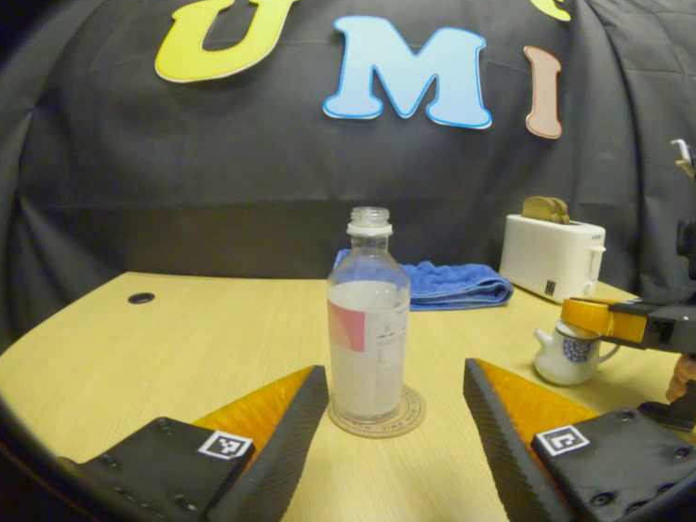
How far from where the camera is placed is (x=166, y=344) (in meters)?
0.36

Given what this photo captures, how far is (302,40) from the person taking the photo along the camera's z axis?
1.569ft

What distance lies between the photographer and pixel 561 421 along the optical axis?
68 millimetres

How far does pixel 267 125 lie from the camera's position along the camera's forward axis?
53.5 centimetres

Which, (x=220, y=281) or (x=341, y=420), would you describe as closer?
(x=341, y=420)

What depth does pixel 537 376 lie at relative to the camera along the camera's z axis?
287mm

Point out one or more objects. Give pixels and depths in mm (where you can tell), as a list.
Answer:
- teapot [564,354]: 254 mm
- water bottle [368,315]

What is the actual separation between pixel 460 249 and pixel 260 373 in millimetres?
522

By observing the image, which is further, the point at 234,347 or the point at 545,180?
the point at 545,180

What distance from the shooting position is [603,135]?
575mm

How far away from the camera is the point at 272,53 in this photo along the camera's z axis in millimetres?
483

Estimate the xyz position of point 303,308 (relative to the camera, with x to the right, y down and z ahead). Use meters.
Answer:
(-0.079, 0.095, 0.517)

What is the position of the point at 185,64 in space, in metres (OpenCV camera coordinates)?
(-0.401, -0.489, 0.461)

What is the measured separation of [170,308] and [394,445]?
46.0cm

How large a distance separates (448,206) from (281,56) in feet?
1.77

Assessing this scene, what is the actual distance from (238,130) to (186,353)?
479 mm

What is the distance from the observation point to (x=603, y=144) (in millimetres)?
582

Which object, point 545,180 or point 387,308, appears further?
point 545,180
